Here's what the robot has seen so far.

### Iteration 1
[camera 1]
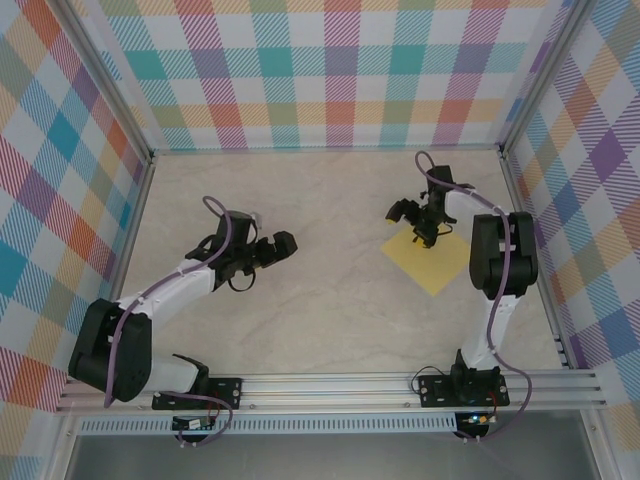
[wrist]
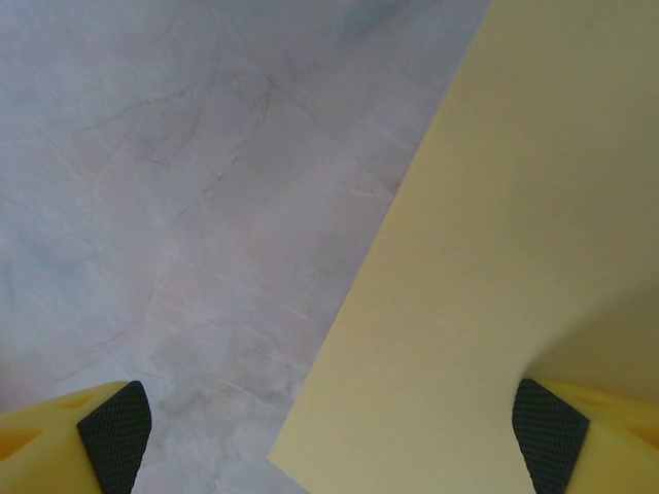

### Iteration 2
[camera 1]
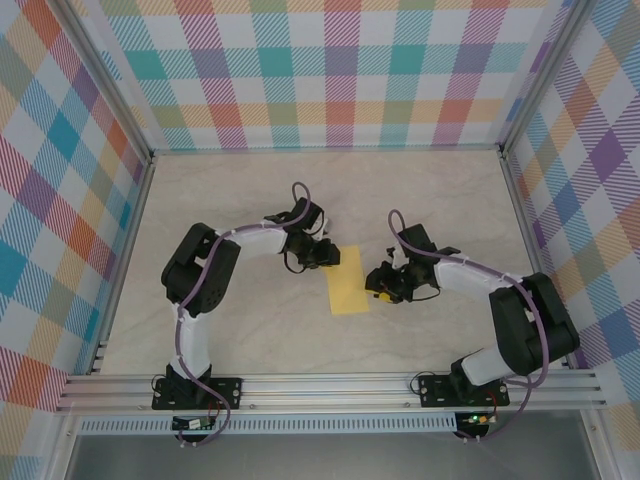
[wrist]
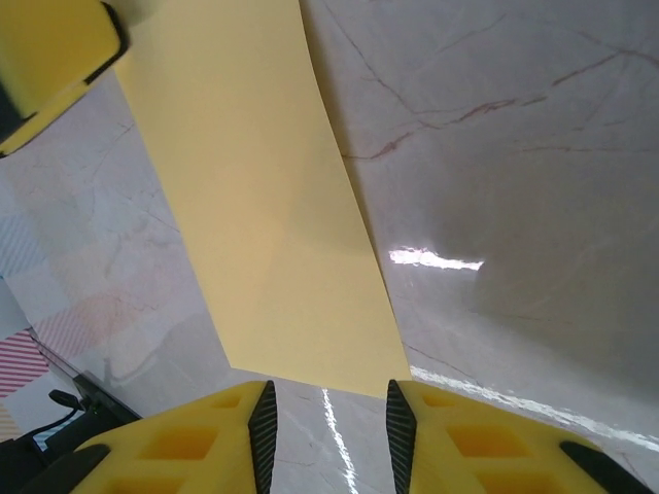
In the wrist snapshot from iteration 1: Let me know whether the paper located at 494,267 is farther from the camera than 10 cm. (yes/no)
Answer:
No
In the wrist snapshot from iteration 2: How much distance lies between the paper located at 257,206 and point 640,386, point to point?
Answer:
Around 11.2 cm
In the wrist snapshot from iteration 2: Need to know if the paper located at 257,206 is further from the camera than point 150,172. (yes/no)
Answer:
No
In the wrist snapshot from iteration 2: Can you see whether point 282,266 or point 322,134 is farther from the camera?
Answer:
Point 282,266
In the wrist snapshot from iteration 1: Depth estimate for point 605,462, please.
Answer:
Around 6.4 cm
